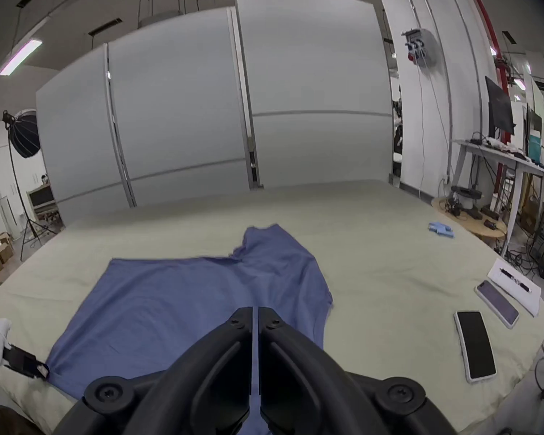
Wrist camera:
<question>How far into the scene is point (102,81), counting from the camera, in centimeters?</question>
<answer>I'd say 98.9cm.</answer>
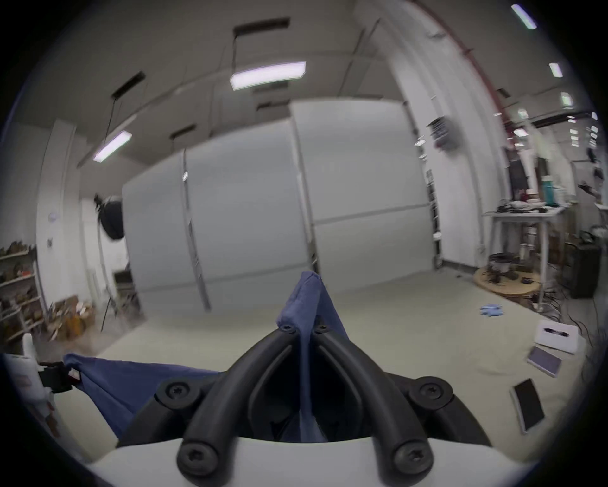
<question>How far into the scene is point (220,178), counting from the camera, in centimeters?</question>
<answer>I'd say 136.4cm.</answer>
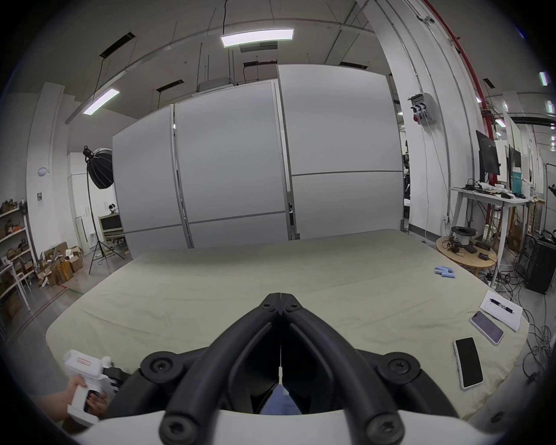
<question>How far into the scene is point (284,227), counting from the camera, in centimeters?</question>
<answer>I'd say 155.0cm.</answer>
